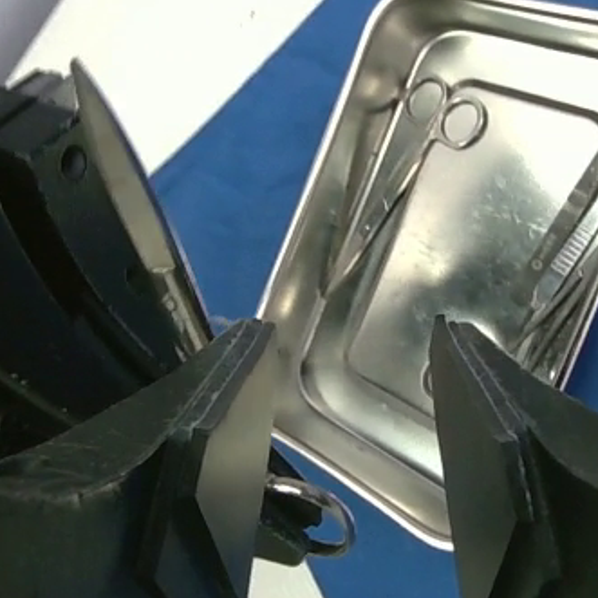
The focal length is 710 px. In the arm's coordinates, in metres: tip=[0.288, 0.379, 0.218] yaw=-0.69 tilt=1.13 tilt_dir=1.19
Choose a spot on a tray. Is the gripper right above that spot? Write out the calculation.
Tray: pixel (568, 84)
Spot straight below the gripper: (567, 344)
Offset right in the image ≈ -0.005 m
Offset up in the image ≈ 0.126 m
Image right, in the arm's axes = (cos(yaw), sin(yaw)) = (cos(-0.69), sin(-0.69)) = (0.771, -0.637)
Image up, in the arm's axes = (-sin(yaw), cos(yaw)) = (0.637, 0.771)
Move = offset right × image right + offset up × image up = -0.005 × (0.771, -0.637) + 0.126 × (0.637, 0.771) = (0.076, 0.100) m
New position = tip + move = (0.288, 0.379) + (0.076, 0.100) = (0.364, 0.479) m
Distance to move = √(0.076² + 0.100²) = 0.126 m
Lined up (within 0.02 m)? 0.126 ≥ 0.02, so no
